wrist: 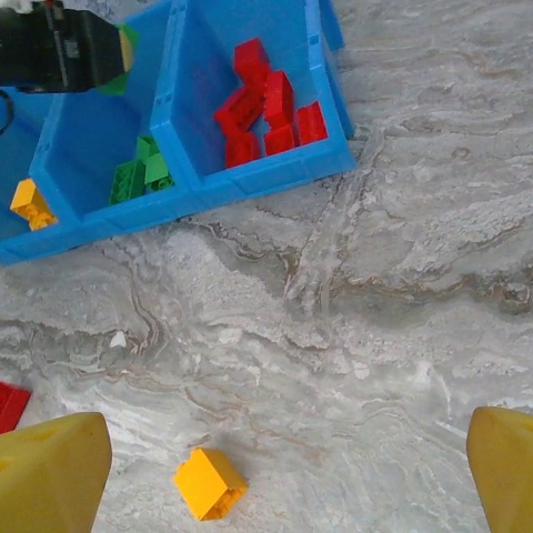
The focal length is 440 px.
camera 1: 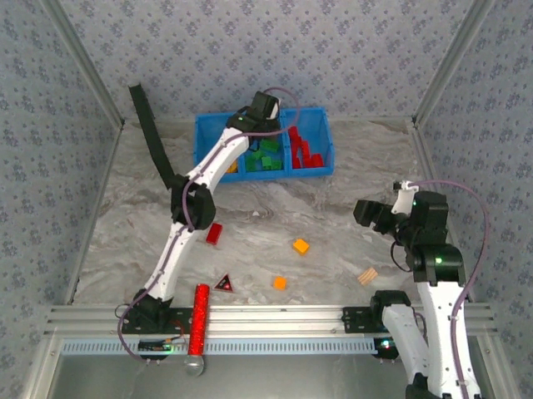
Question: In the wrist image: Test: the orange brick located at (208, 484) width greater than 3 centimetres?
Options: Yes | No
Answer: Yes

